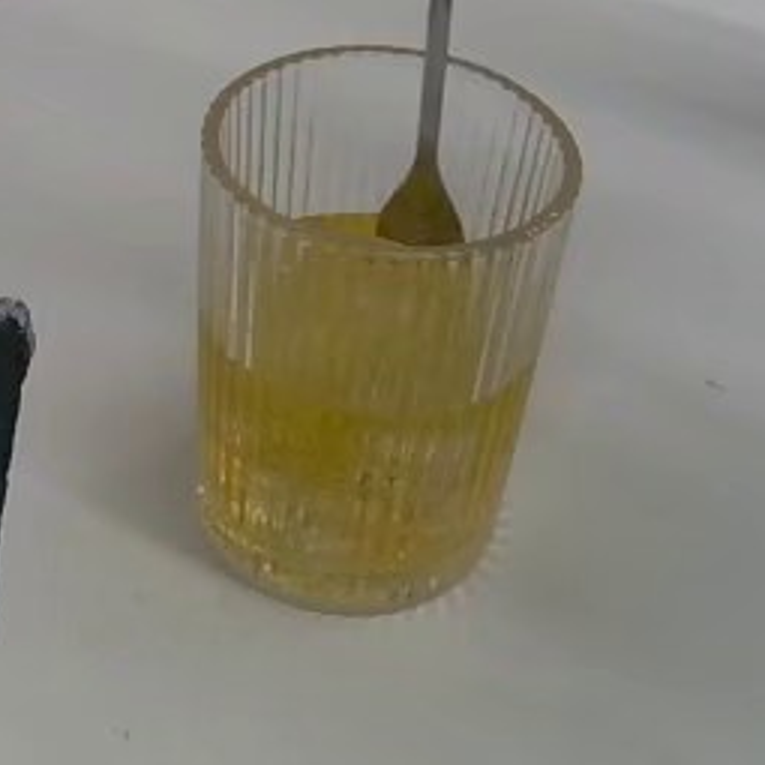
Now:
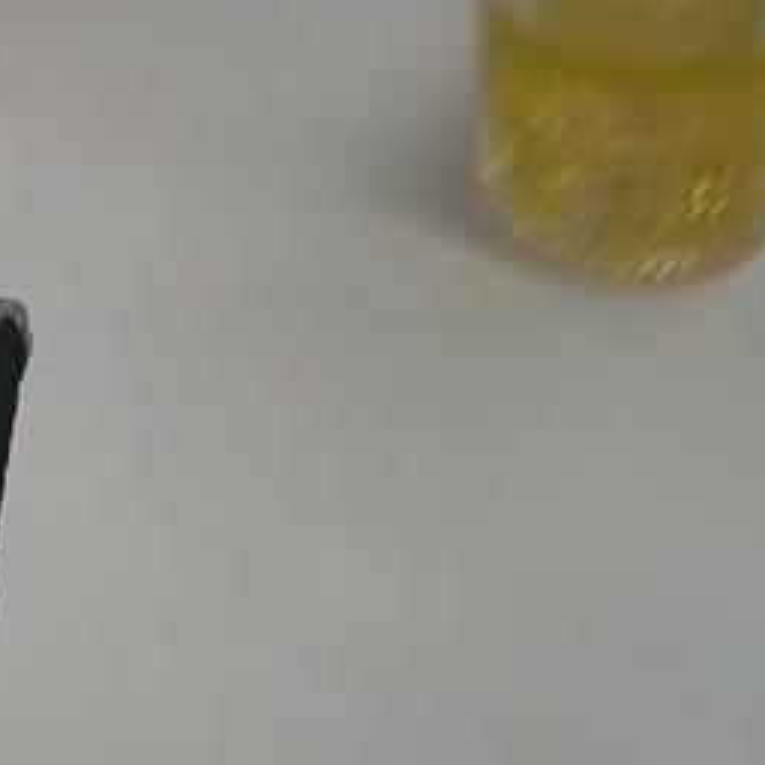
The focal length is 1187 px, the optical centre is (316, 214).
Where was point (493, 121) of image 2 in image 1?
[213, 434]
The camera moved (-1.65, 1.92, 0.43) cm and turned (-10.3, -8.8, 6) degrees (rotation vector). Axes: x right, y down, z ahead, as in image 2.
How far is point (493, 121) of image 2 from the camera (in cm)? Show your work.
In image 1: (213, 434)
Lens distortion: small
With the camera's turn undone = (213, 434) rotated by (10.3, 8.8, -6) degrees = (408, 218)
Shift in y = 218 - 121 = 97 px
Pixels from centre = 218 - 214 = 4 px
Depth = (focal length * move down - pixels from centre * move ahead) / shift = (1187 * 1.92 - 4 * 0.43) / 97 = (2279.04 - 1.72) / 97 = 2277.32 / 97 = 23.5 cm
